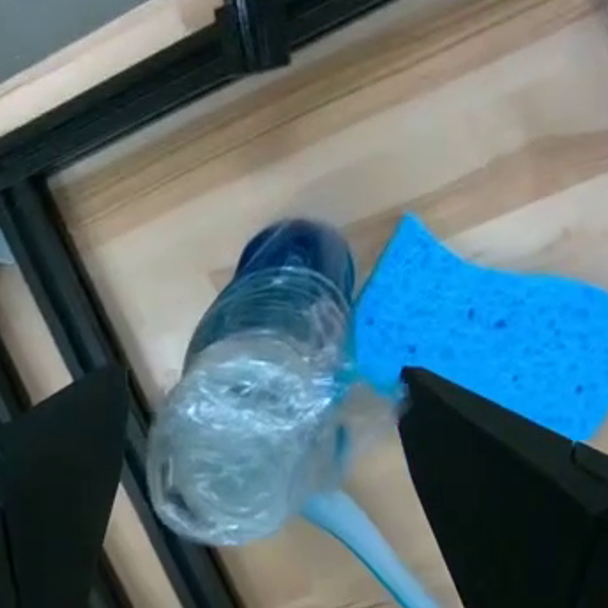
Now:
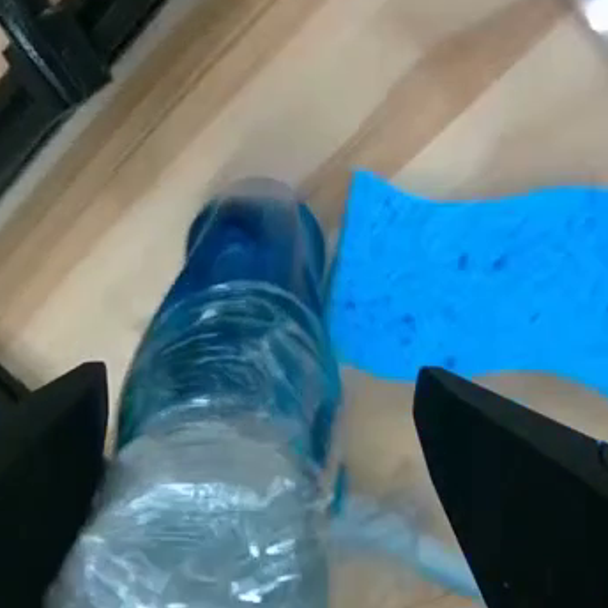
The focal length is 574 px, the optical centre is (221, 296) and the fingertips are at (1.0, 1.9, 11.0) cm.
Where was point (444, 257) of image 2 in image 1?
[458, 305]
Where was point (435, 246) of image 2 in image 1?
[452, 295]
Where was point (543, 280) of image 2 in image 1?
[532, 348]
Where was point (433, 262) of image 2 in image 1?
[448, 307]
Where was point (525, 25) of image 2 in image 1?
out of view
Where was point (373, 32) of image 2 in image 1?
[497, 109]
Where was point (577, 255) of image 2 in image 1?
[564, 336]
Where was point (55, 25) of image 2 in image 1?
[267, 5]
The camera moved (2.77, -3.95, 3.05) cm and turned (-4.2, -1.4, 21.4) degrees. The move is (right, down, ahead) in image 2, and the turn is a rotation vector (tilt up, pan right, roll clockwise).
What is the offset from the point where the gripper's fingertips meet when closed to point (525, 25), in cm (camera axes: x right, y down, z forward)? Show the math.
Same point in image 1: out of view, so can't triangulate
Depth ≈ 18.1 cm
Right of the camera ≈ 9.7 cm
Down from the camera ≈ -8.7 cm
Offset = (right, down, depth) − fingertips = (9.7, -8.7, 18.1) − (1.0, 1.9, 11.0) = (8.7, -10.6, 7.1) cm
If I closed now, would that point be between the fingertips? no
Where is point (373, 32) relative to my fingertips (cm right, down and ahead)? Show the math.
Same point in image 1: (497, 109)
Lens distortion: small
Without the rotation = (497, 109) rotated by (4.2, 1.4, -21.4) degrees = (424, -36)
Parallax in y = -36 − 32 = -68 px
Pixels from centre = -36 − 296 = -332 px
Depth = (focal length × move down − pixels from centre × move ahead) ÷ parallax = (574 × (-3.95) − (-332) × 3.05) ÷ (-68) = (-2267.3 − (-1012.6)) ÷ (-68) = -1254.7 ÷ (-68) = 18.5 cm
Right of the camera = (x − centre x) × depth ÷ focal length = (373 − 221) × 18.5 ÷ 574 = 4.9 cm
Down from the camera = (y − centre y) × depth ÷ focal length = (32 − 296) × 18.5 ÷ 574 = -8.5 cm
Offset = (right, down, depth) − fingertips = (4.9, -8.5, 18.5) − (1.0, 1.9, 11.0) = (3.9, -10.4, 7.5) cm
If I closed now, would that point be between the fingertips? no
